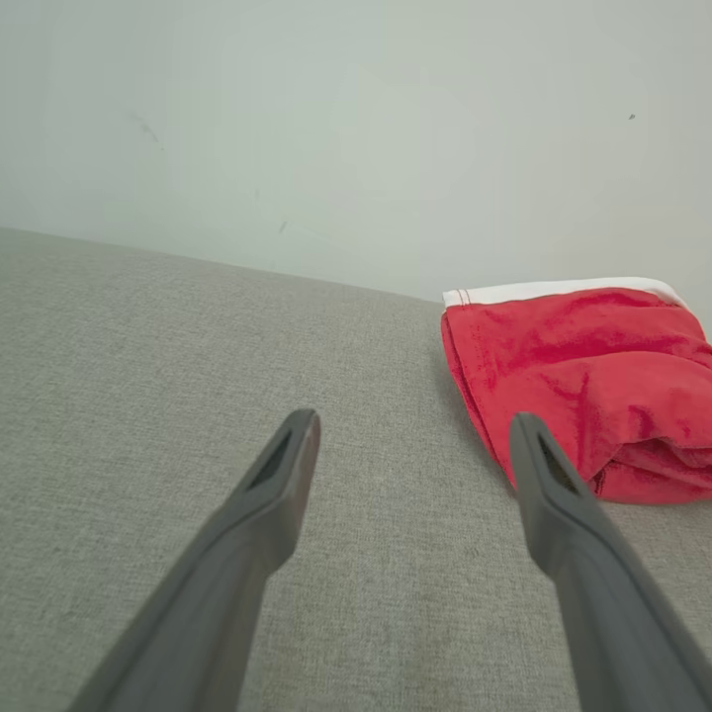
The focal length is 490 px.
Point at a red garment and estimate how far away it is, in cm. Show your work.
Location: (593, 357)
Edges: (647, 503), (688, 312)
Size in the image = sqrt((688 - 647)^2 + (503 - 312)^2) = 195 px
Physical size ≈ 11.4 cm
Depth = focal length * physical size / size in the image = 490 * 11.4 / 195 = 28.6 cm
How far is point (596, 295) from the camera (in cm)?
29.1
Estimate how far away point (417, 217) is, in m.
0.587
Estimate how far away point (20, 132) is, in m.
0.530
